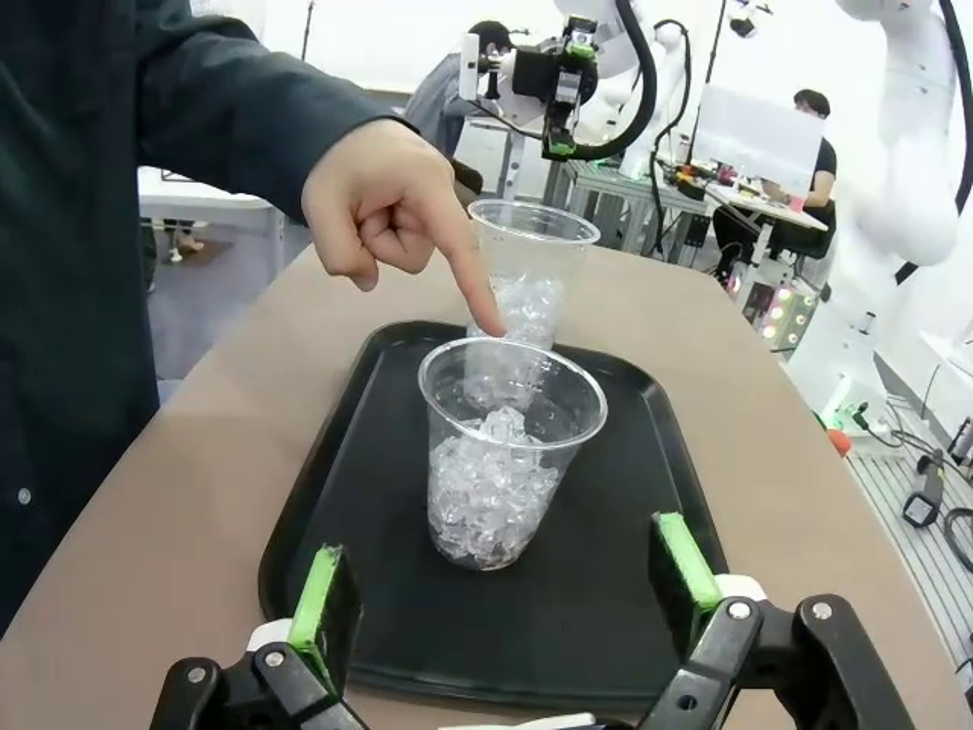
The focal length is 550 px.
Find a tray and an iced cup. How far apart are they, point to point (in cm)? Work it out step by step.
Tray: pixel (563, 630), depth ≈ 27.1 cm
Iced cup: pixel (505, 447), depth ≈ 22.8 cm
Difference across the image ≈ 11.1 cm
Depth difference = 27.1 − 22.8 = 4.3 cm
Straight-line distance = √(difference across the image² + depth difference²) = √(11.1² + 4.3²) = 11.9 cm
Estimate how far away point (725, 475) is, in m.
0.411
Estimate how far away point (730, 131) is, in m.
2.115
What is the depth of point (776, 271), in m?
2.508
